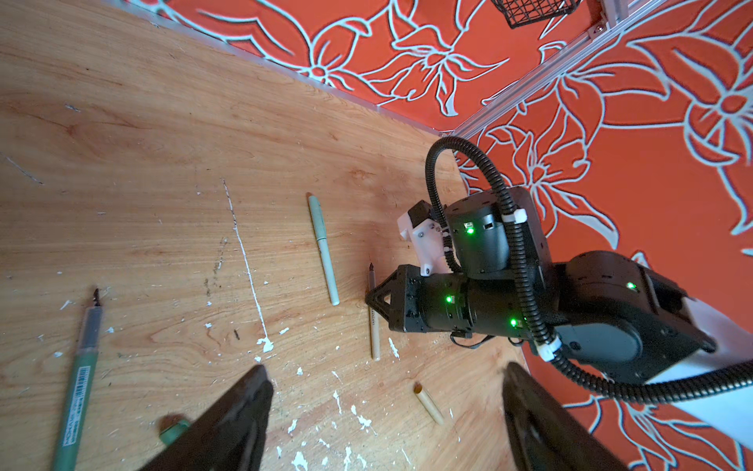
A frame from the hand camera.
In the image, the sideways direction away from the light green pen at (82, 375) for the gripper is right.
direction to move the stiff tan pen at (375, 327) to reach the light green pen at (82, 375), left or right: left
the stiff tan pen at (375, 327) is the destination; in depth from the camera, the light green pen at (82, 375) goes farther
